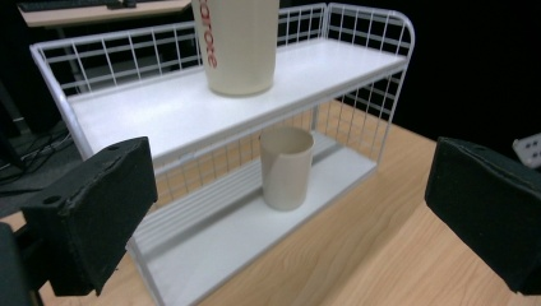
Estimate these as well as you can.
Does the point at (116,194) appear deeper in the image than the point at (111,128)?
no

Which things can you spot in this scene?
White wire rack, two pale cup-like containers, wooden table, black gripper fingers, cables

Looking at this photo, what's the depth of the point at (481,177)? Give it in centimetres.
Its depth is about 7.0 cm.

Given the point at (498,221) and the small lidless cream cup near (286,167), return the one closer to the camera.
That would be the point at (498,221).

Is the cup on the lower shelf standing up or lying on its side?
Standing upright

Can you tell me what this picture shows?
A view between two black gripper fingers of a white two-level wire rack on a wooden table, with a pale container on each level.

